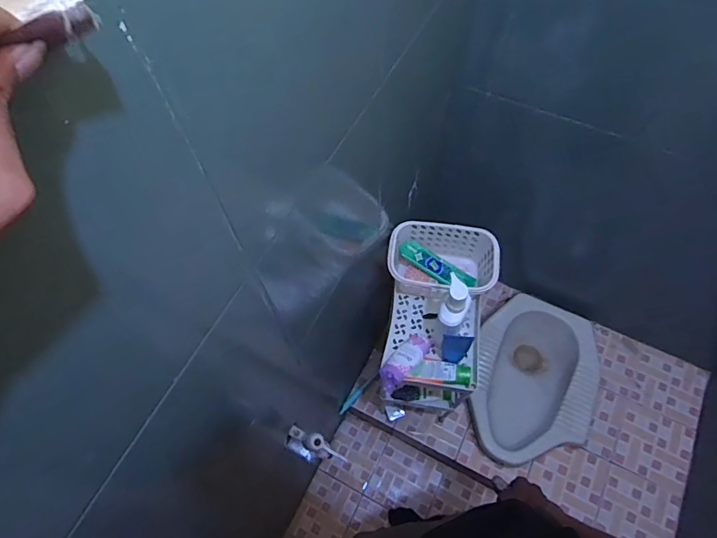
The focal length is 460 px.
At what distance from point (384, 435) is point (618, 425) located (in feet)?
2.386

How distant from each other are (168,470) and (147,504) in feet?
0.290

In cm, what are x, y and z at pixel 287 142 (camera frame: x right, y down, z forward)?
(-16.3, -29.1, 106.5)

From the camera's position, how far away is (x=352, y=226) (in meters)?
1.128

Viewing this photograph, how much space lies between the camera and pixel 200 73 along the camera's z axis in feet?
3.142

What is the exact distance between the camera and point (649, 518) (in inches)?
52.22

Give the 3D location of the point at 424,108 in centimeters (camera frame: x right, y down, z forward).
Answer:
(14.8, -36.3, 104.7)

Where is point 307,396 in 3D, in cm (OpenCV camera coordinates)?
(-17.0, 42.3, 154.0)

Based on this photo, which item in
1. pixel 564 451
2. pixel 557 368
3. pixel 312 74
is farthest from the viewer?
pixel 557 368

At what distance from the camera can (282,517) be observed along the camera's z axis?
4.839 ft

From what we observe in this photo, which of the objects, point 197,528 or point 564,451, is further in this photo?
point 564,451

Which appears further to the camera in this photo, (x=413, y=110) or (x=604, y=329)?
(x=604, y=329)

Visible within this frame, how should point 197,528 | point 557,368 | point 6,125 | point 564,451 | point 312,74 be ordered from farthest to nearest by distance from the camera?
point 557,368 > point 564,451 > point 197,528 > point 312,74 > point 6,125

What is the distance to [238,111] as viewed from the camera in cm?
101.6

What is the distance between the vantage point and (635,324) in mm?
1559

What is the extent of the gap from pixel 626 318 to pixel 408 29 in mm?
1212

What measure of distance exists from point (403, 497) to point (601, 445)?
0.635 m

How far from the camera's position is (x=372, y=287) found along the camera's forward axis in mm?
1276

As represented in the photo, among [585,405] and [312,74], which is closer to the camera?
[312,74]

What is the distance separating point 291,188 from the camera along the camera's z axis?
109.3cm

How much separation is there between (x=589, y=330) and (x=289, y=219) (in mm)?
1034

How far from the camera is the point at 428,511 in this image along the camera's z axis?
4.858 feet

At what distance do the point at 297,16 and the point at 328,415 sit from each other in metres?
1.191
